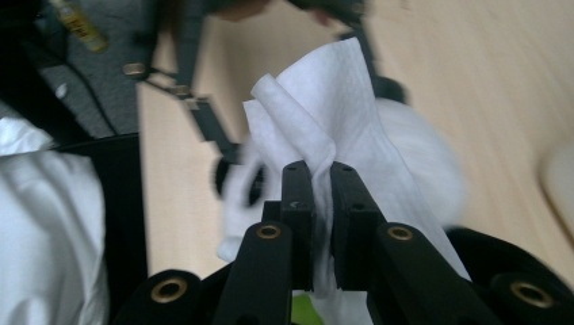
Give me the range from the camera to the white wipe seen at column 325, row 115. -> 12.9 centimeters.
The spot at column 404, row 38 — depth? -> 27.8 centimeters.
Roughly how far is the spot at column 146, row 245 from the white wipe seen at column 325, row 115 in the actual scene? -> 30.3 centimeters.
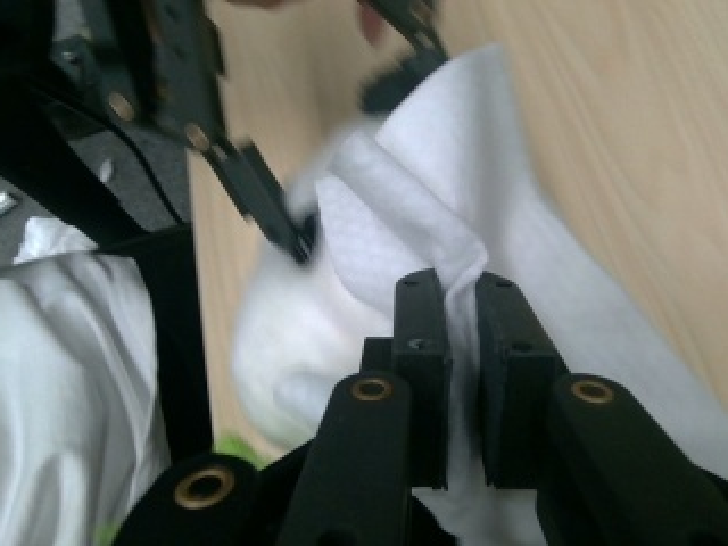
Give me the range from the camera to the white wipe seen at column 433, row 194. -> 12.7 centimeters.
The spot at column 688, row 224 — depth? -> 22.4 centimeters.
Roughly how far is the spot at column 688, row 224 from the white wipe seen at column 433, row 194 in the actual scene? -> 16.8 centimeters.
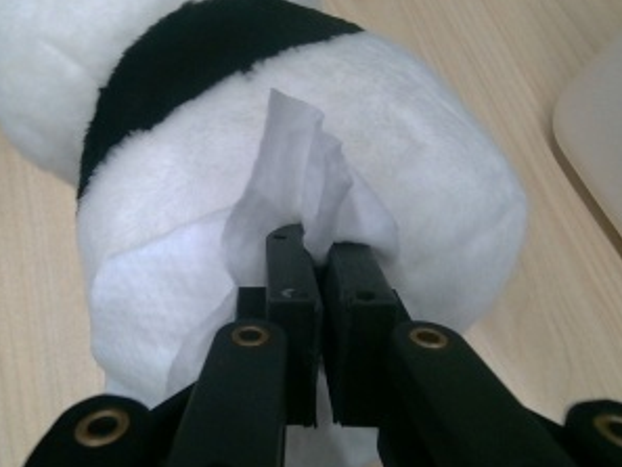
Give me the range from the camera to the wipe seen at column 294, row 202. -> 10.4 centimeters.
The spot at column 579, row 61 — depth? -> 29.6 centimeters.
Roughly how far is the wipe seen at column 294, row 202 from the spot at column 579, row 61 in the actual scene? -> 27.3 centimeters.
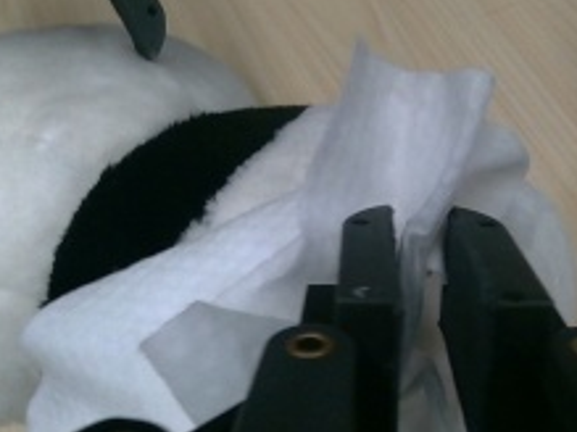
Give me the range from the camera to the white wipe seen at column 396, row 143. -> 11.2 centimeters.
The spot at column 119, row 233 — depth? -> 13.9 centimeters.
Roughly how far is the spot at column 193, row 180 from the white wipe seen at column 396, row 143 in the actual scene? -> 5.5 centimeters.
